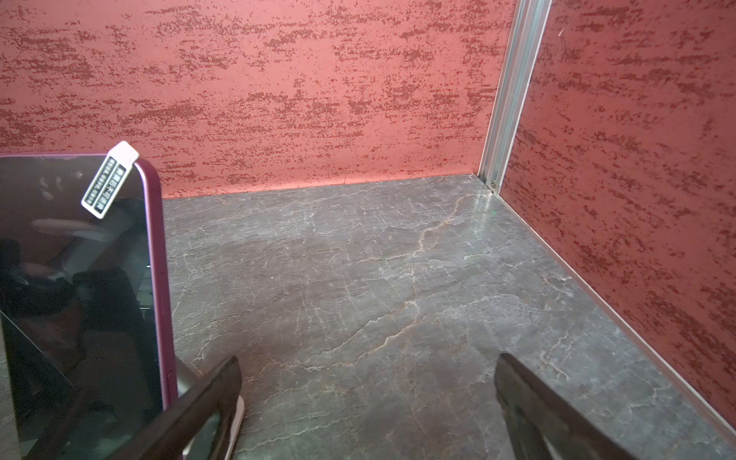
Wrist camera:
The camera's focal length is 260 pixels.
How far is the magenta phone from my fingertips? Measure in inches.
Answer:
It measures 4.6 in.
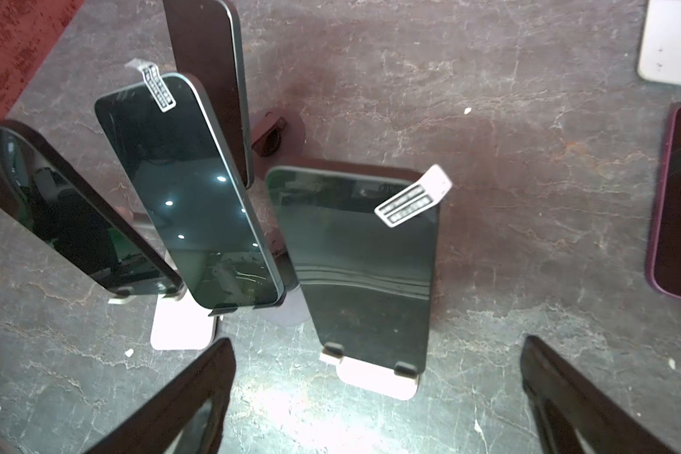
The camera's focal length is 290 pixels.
How far is the black phone at (40, 200) from my fingertips? Measure in inches.
Answer:
It measures 9.1 in.
